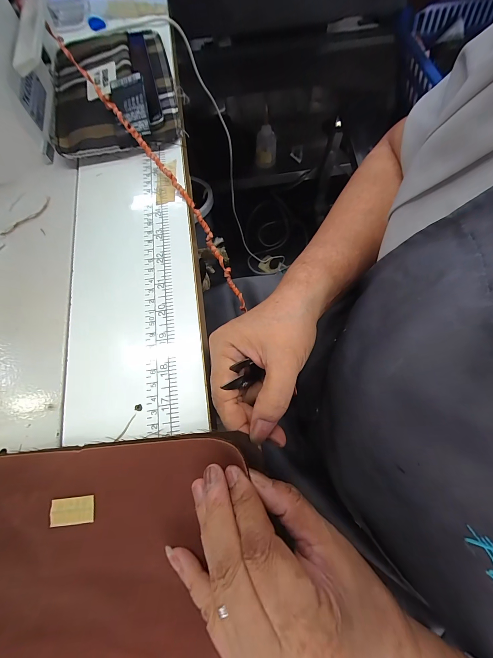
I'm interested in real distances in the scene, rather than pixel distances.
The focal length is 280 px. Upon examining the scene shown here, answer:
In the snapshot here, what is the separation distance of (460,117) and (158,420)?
267 millimetres

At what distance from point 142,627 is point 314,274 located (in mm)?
251

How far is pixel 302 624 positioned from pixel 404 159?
32.7cm

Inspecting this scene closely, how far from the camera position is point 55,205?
10.51 inches

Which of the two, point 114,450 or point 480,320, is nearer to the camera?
point 480,320

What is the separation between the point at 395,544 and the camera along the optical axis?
199mm

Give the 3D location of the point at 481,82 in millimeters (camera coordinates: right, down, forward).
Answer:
(126, -132, 149)

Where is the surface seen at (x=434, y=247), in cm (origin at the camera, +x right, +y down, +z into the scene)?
(11.7, -5.0, 17.3)

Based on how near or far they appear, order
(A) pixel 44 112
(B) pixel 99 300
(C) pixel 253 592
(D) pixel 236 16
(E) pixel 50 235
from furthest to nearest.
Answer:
(D) pixel 236 16
(A) pixel 44 112
(E) pixel 50 235
(B) pixel 99 300
(C) pixel 253 592

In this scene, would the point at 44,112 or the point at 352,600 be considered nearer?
the point at 352,600

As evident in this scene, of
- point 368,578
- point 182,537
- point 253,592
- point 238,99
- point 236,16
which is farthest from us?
point 238,99

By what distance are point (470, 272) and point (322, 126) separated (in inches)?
41.86

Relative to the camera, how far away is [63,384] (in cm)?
21.3

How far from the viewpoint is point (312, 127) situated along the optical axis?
0.977 metres

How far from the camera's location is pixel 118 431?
0.652 ft

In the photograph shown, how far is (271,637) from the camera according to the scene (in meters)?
0.116

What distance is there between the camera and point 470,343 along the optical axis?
0.480ft

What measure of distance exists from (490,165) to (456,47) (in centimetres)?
73.3

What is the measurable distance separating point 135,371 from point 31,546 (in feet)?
0.396

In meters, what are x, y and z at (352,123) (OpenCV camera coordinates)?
(0.343, -0.665, 0.904)

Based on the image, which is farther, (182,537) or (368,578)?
(182,537)

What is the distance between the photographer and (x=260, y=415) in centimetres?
18.8

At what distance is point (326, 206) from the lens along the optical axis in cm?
107.0
